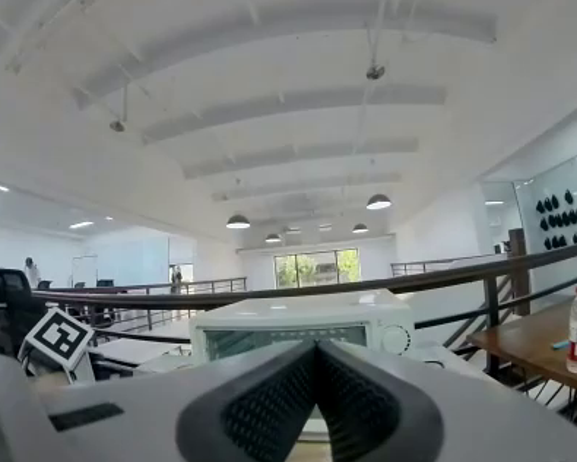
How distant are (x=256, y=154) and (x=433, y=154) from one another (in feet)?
12.356

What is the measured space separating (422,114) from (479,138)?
122.6cm

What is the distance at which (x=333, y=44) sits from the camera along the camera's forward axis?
2.205m

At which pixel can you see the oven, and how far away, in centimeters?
(291, 325), 37.1 centimeters

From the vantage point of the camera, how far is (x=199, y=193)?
5579mm

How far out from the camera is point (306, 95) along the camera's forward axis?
3.158 meters

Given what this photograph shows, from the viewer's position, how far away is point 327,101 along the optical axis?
3196mm

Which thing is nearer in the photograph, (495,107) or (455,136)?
(495,107)

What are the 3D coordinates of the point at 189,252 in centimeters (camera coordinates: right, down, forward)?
(-254.0, 52.7, 550.8)

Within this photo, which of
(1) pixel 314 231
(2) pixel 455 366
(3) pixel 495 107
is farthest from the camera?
(1) pixel 314 231

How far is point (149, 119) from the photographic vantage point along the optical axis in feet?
10.680

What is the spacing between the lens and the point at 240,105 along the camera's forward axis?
3319mm

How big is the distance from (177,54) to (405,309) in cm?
318.0

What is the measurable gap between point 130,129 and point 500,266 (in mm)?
4897

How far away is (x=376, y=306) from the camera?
0.343m

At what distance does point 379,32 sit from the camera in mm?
1902

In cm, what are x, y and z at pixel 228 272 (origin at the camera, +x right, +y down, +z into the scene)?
(-168.3, 115.1, 611.4)

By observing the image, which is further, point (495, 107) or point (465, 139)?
point (465, 139)
